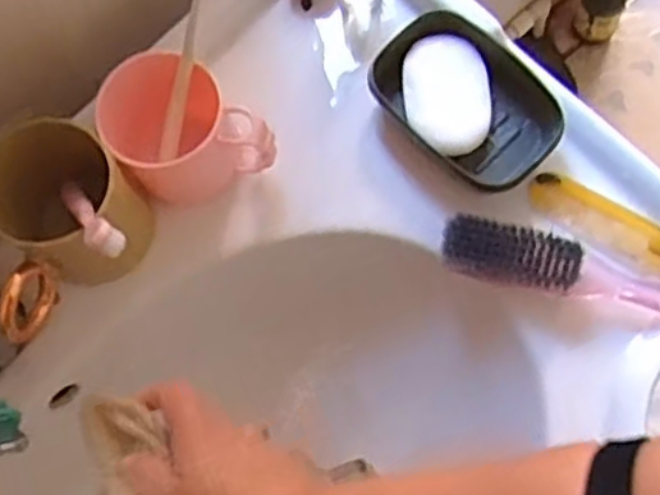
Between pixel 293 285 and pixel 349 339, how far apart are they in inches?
2.49

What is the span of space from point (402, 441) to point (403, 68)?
0.911 ft

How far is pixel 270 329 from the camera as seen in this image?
2.106ft

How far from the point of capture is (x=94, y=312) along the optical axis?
599 mm

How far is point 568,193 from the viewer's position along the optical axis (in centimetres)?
59.2

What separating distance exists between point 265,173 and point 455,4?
18.1 centimetres

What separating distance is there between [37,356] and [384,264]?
0.245 metres

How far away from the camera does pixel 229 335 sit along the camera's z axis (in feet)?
2.096

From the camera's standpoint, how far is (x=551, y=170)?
1.971 feet

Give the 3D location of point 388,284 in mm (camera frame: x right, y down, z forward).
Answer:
(45, 28, 625)

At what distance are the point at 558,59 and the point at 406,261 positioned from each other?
94.2cm

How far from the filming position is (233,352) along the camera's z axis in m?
0.644

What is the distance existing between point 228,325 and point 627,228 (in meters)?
0.293

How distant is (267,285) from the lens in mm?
625

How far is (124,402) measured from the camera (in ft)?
1.601

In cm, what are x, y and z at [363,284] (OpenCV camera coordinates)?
(2.7, 2.8, 62.7)

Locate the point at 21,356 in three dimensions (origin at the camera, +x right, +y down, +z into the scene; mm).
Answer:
(-205, 74, 597)

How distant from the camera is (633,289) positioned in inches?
22.09
